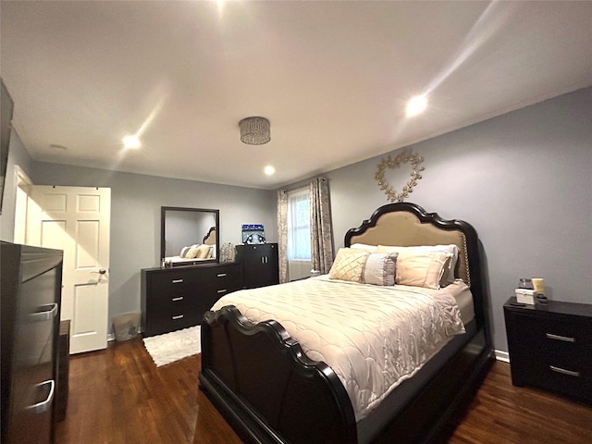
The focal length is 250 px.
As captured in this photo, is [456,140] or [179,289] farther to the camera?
[179,289]

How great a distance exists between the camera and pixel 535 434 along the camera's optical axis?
4.95ft

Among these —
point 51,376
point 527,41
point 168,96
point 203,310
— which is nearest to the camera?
point 51,376

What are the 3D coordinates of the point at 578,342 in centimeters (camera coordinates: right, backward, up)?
(199, -177, -85)

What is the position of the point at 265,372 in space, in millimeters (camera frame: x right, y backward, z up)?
(-182, -1475, -883)

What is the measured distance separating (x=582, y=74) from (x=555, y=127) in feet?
1.32

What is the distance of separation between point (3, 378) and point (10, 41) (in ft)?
6.23

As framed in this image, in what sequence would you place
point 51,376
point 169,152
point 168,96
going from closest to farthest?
point 51,376 < point 168,96 < point 169,152

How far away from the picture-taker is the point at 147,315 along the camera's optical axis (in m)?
3.32

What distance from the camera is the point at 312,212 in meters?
4.15

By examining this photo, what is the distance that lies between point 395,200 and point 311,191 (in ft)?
4.64

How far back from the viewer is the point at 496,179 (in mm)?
2459

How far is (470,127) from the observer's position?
2633 mm

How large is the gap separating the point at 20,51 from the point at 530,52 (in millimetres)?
3151

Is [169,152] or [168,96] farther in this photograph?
[169,152]

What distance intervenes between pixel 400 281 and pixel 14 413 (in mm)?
2470

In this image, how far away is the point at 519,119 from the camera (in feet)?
7.66

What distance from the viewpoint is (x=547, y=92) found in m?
2.12

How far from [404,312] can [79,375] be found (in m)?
3.04

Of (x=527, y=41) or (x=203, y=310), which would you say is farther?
(x=203, y=310)

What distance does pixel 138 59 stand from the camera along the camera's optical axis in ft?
5.17

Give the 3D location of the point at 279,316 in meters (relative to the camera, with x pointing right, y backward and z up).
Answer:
(-0.10, -1.56, -0.59)

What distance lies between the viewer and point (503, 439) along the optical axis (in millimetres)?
1477
